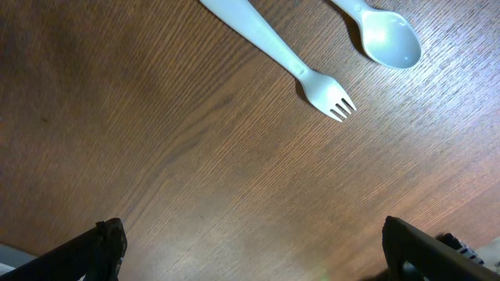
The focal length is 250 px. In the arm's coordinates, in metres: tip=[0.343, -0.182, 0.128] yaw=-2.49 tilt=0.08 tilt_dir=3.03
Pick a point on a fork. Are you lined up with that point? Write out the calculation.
Fork: pixel (326, 96)
Spot straight below the gripper: (239, 106)
Offset right in the picture: about 0.069 m
Offset up in the picture: about 0.011 m
Picture right, in the arm's axes = (cos(yaw), sin(yaw)) = (cos(-2.49), sin(-2.49)) = (-0.795, -0.606)
Picture up, in the arm's axes = (-sin(yaw), cos(yaw)) = (0.606, -0.795)
Move = offset right * picture right + offset up * picture up = 0.069 * (-0.795, -0.606) + 0.011 * (0.606, -0.795) = (-0.048, -0.051) m
New position = tip + move = (0.343, -0.182) + (-0.048, -0.051) = (0.295, -0.233) m
Length of the move = sqrt((-0.048)^2 + (-0.051)^2) = 0.070 m
Lined up (within 0.02 m)? 0.070 >= 0.02, so no
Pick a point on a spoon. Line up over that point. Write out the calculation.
Spoon: pixel (389, 38)
Spot straight below the gripper: (239, 106)
Offset right in the picture: about 0.111 m
Offset up in the picture: about 0.055 m
Picture right, in the arm's axes = (cos(yaw), sin(yaw)) = (cos(-2.49), sin(-2.49)) = (-0.795, -0.606)
Picture up, in the arm's axes = (-sin(yaw), cos(yaw)) = (0.606, -0.795)
Move = offset right * picture right + offset up * picture up = 0.111 * (-0.795, -0.606) + 0.055 * (0.606, -0.795) = (-0.055, -0.111) m
New position = tip + move = (0.343, -0.182) + (-0.055, -0.111) = (0.288, -0.293) m
Length of the move = sqrt((-0.055)^2 + (-0.111)^2) = 0.124 m
Already lined up (within 0.02 m)? 0.124 >= 0.02, so no
